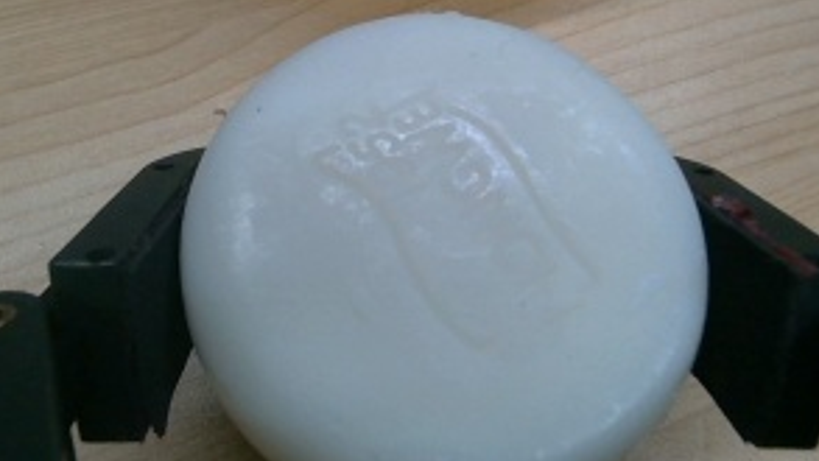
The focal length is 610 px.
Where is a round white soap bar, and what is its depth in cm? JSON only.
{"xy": [443, 250], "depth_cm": 6.7}
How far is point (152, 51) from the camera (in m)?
0.147
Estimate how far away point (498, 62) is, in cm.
7.6
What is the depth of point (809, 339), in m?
0.066
